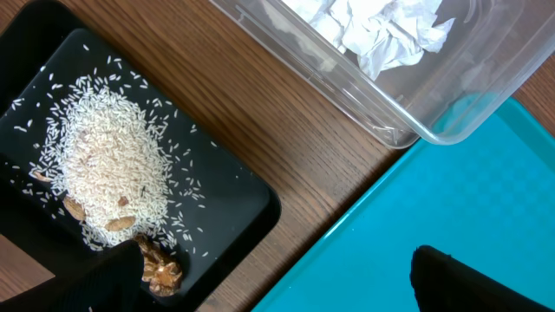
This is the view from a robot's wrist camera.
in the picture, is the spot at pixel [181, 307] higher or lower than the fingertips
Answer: lower
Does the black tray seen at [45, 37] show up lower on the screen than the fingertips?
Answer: no
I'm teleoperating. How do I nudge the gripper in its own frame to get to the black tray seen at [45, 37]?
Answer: 20.9 centimeters to the left; 5.8 centimeters up; 20.1 centimeters forward
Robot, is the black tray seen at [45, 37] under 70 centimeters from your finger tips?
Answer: yes
